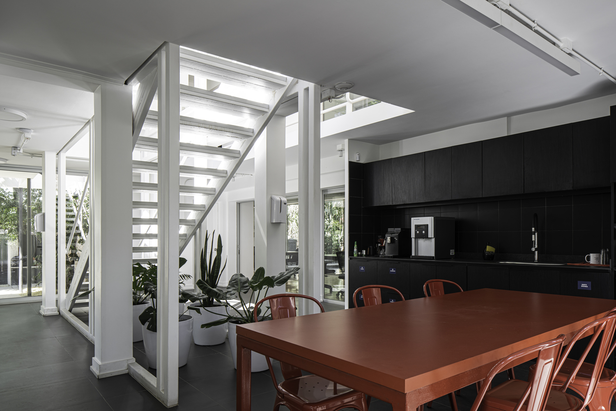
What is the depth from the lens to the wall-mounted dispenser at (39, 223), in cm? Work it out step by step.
Edges: (39, 213), (39, 232)
Real span across the view: about 29.6 cm
Apparent span = 232 - 213 = 19 px
Focal length: about 410 px
Distance from the camera = focal length * real span / apparent span = 410 * 29.6 / 19 = 638.7 cm
